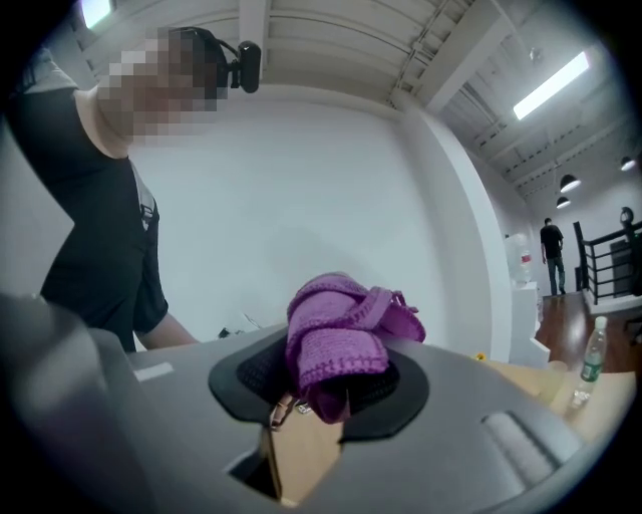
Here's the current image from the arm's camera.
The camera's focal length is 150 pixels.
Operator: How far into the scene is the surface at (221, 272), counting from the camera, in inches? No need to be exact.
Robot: 22 in
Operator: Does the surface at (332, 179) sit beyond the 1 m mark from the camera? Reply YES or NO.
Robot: NO
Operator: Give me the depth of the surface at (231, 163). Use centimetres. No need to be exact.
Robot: 67 cm
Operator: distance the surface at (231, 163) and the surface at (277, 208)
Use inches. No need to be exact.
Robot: 15 in
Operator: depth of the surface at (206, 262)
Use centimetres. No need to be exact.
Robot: 56 cm
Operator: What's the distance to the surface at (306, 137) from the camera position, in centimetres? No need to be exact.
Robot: 81 cm
